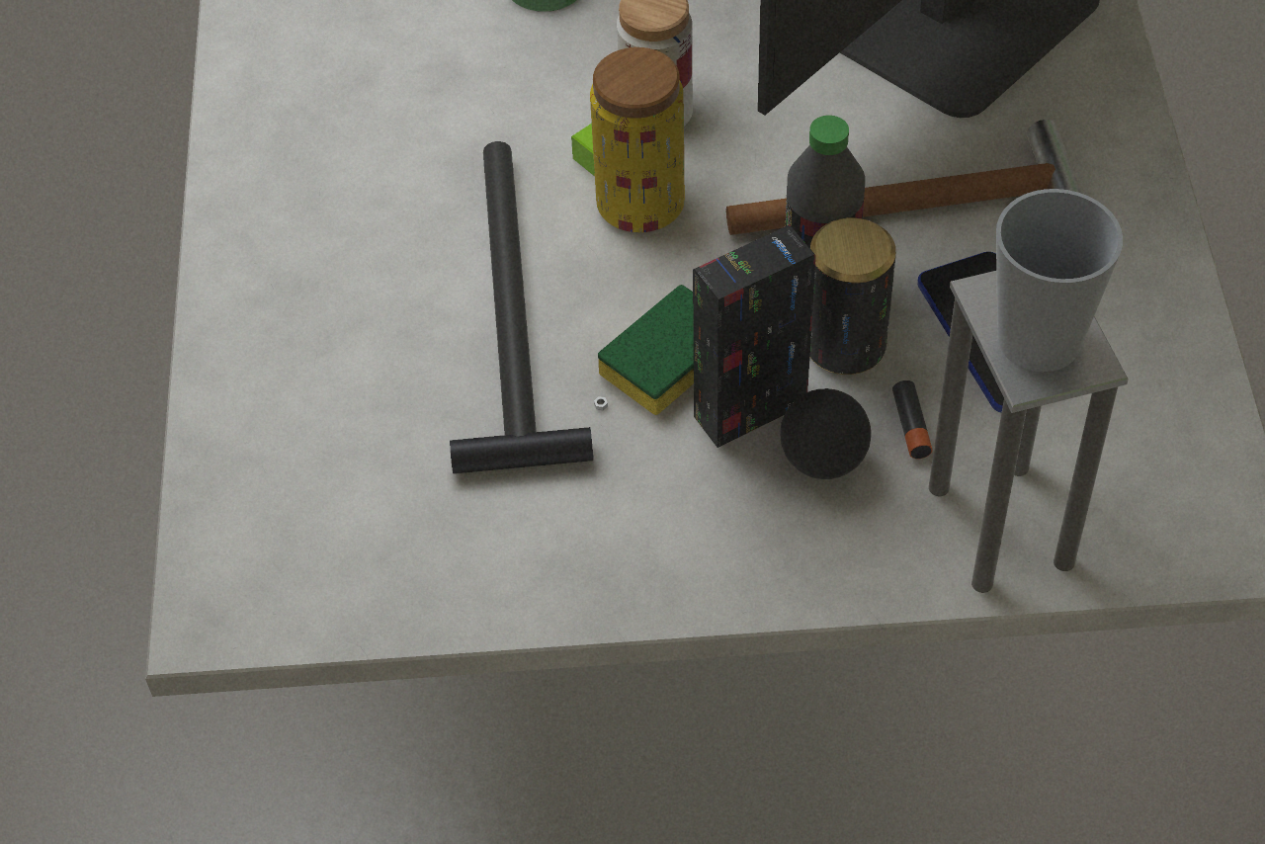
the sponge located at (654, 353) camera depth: 1.7 m
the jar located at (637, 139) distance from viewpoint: 1.8 m
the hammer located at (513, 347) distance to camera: 1.8 m
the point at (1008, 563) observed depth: 1.7 m
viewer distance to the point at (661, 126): 1.8 m
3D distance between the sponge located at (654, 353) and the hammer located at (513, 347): 0.1 m
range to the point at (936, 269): 1.8 m
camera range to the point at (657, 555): 1.7 m
